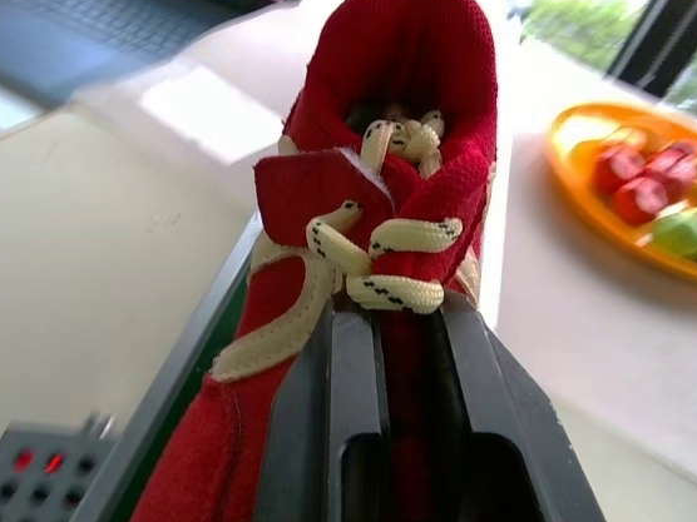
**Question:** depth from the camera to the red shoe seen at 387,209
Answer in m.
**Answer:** I'd estimate 0.092 m.

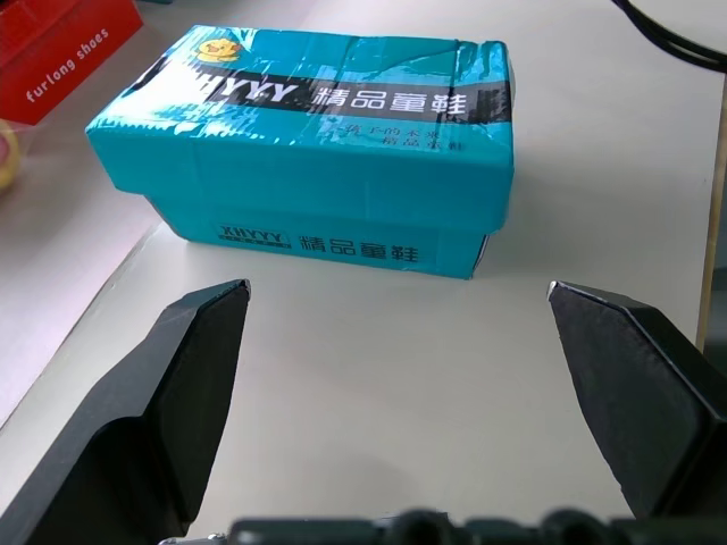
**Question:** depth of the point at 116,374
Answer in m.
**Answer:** I'd estimate 0.065 m.

